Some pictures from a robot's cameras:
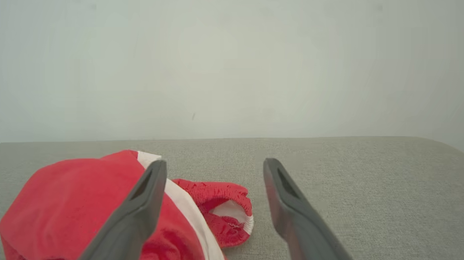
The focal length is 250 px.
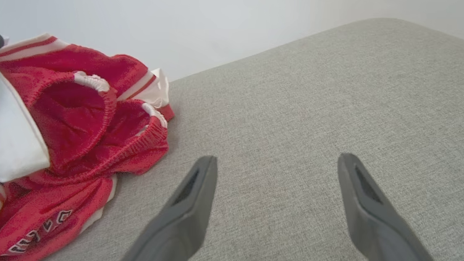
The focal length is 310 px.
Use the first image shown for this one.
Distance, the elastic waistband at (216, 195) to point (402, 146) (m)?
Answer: 0.356
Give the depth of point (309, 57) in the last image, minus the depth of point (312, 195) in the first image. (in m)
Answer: 0.110
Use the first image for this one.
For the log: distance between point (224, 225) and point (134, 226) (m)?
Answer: 0.144
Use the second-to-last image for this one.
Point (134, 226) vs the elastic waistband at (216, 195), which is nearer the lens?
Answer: point (134, 226)
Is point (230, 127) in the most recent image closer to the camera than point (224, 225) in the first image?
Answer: no
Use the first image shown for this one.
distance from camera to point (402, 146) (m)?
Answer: 0.401
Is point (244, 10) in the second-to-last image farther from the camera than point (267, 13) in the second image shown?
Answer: no
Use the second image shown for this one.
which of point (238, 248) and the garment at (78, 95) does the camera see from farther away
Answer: garment at (78, 95)
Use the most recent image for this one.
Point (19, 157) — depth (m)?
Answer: 0.202
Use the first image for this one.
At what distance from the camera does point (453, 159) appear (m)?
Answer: 0.357
